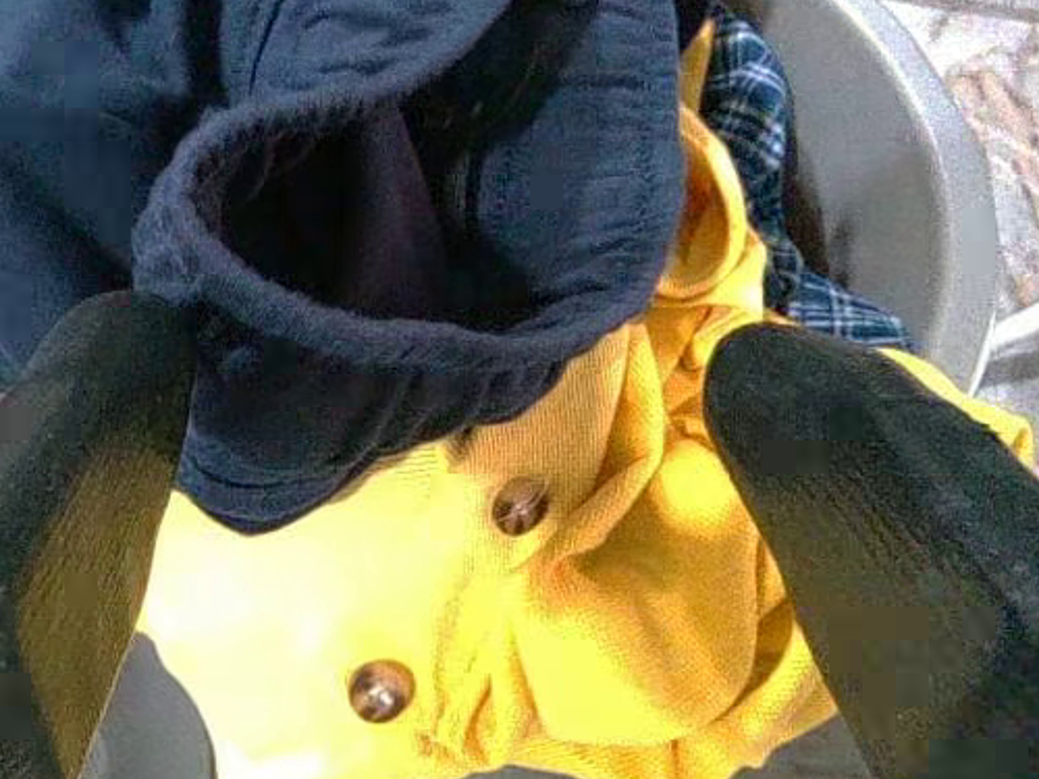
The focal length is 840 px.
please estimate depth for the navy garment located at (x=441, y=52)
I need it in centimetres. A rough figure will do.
14
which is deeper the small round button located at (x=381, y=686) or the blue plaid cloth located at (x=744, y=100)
blue plaid cloth
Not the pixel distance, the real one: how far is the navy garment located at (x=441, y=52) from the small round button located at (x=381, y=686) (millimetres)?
116
